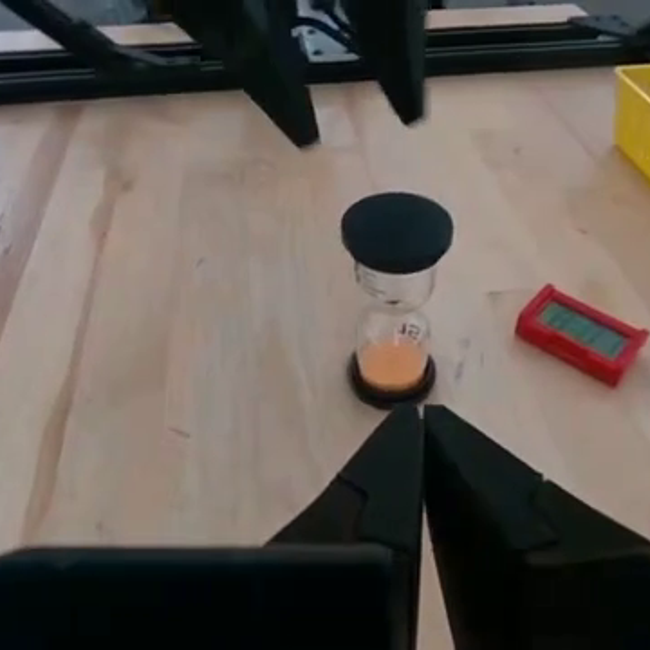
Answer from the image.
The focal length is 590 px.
Seen from the camera, the red rectangular digital timer lies at a depth of 32.5 centimeters.
The maximum extent of the red rectangular digital timer is roughly 6.2 centimeters.
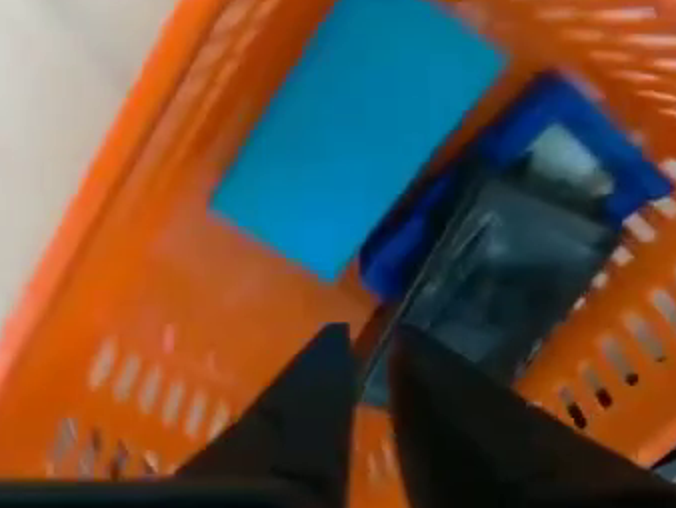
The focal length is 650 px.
Seen from the camera, the light blue block lies at a depth of 12.5 centimeters.
The maximum extent of the light blue block is roughly 5.9 centimeters.
